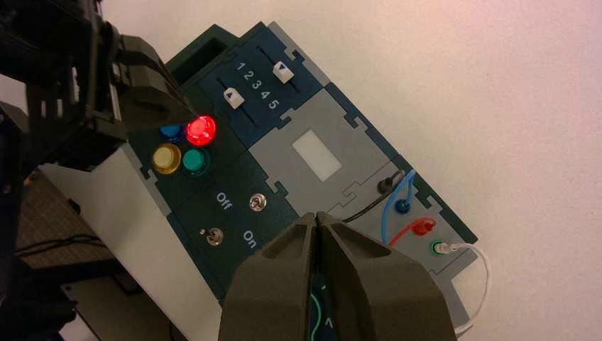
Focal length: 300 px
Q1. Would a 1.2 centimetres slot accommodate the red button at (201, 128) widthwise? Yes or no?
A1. No

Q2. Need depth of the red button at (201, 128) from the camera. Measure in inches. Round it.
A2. Looks like 12 inches.

